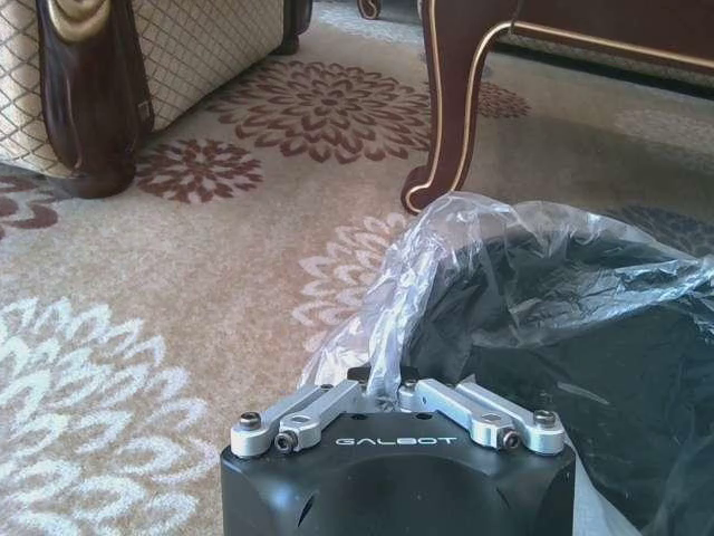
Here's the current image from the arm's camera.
Prompt: Where along the depth axis is point (135, 431), counting from the camera?
Response: about 16.8 inches

Prompt: Point (84, 134) and point (330, 54): distance?
Response: about 37.1 inches

Prompt: Please tell me whether point (276, 242) or point (330, 54) is farther from the camera.
Response: point (330, 54)

Prompt: At what distance from the camera does point (234, 236) appear?
Response: about 26.1 inches

Prompt: distance from camera to point (84, 134)?
Response: about 23.1 inches

Prompt: distance camera point (337, 226)
Response: about 28.1 inches

Prompt: what is distance of point (201, 490) to the camera
Response: about 15.6 inches

